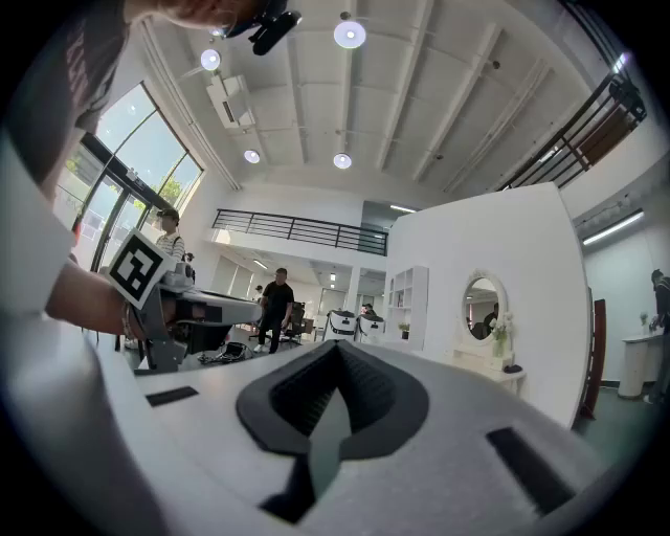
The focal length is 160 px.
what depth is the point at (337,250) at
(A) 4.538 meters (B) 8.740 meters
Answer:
(A)
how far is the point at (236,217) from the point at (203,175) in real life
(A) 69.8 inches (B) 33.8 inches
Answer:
(A)
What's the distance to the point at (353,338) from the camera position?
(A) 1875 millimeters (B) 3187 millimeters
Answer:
(B)
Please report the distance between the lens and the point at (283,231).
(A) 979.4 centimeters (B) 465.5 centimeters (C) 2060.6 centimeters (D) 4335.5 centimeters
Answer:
(B)
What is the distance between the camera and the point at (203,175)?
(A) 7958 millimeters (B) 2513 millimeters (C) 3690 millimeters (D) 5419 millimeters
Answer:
(C)
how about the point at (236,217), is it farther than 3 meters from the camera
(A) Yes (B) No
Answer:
(A)
